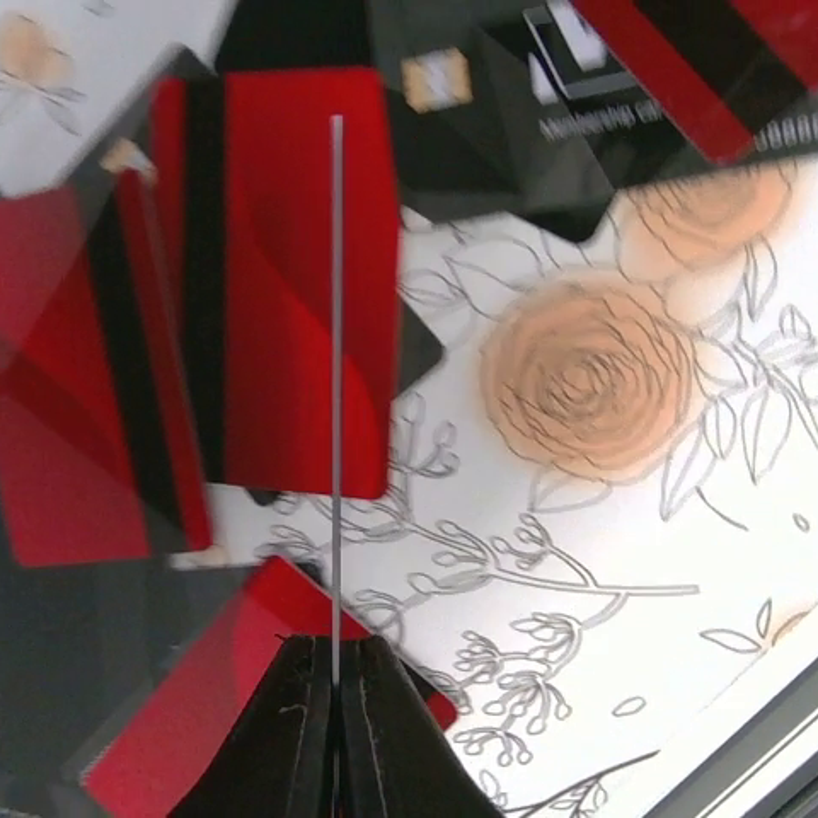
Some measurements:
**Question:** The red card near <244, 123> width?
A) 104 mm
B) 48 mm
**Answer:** B

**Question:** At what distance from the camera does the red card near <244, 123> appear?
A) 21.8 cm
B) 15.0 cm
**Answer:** B

